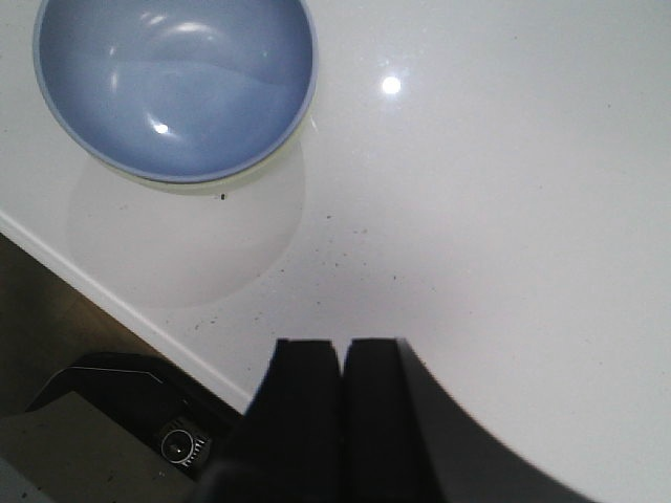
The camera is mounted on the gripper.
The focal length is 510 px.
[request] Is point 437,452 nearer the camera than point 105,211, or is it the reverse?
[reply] It looks like point 437,452 is nearer.
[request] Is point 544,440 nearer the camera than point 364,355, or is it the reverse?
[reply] It looks like point 364,355 is nearer.
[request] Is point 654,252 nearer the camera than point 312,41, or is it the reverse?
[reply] It looks like point 312,41 is nearer.
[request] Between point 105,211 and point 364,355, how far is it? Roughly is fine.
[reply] About 248 mm, straight-line.
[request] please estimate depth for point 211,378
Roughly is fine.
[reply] Roughly 284 mm.
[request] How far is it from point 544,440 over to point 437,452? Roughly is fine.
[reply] Close to 239 mm.
